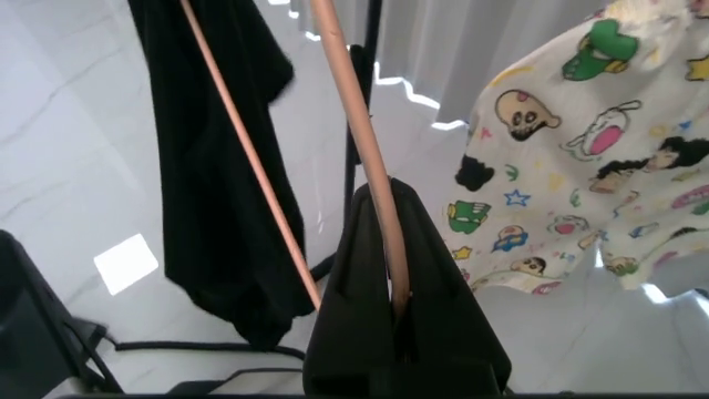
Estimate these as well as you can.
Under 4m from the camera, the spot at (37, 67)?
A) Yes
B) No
A
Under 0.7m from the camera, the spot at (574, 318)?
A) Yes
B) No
B
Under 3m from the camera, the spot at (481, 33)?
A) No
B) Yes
B
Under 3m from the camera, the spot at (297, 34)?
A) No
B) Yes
B
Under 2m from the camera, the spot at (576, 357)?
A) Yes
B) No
A
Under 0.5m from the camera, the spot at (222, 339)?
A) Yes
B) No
B
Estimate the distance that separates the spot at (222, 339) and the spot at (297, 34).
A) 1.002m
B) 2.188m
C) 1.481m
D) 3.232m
C
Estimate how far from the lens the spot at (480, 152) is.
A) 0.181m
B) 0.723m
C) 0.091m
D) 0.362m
D
